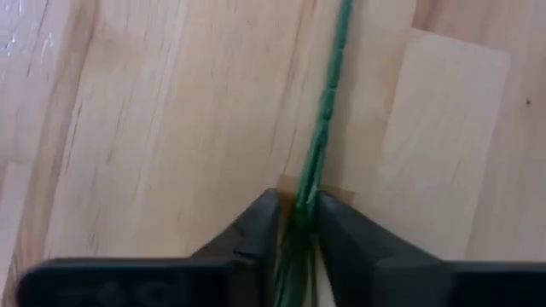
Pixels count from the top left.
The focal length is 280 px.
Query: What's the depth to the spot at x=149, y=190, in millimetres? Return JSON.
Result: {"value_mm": 89}
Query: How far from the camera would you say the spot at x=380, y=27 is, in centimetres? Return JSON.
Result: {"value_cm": 8.9}
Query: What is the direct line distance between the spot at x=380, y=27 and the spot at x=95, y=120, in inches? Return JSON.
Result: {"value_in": 3.8}
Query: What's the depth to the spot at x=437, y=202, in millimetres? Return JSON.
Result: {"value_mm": 93}
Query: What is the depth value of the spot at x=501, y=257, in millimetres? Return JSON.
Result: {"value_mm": 95}
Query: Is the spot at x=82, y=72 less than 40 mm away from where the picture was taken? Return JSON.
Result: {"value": false}
